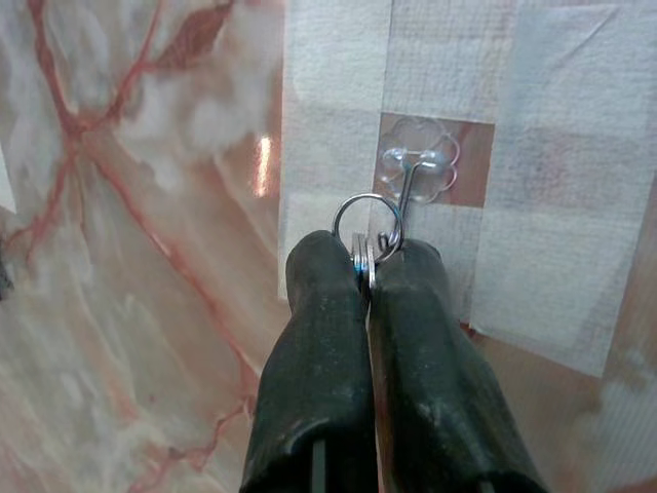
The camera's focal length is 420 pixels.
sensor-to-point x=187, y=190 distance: 16.5 centimeters
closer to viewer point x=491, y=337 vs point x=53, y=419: point x=491, y=337
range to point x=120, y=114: 17.3 centimeters
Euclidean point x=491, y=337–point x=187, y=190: 12.4 centimeters
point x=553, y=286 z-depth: 10.5 centimeters
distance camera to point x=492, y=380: 6.3 centimeters
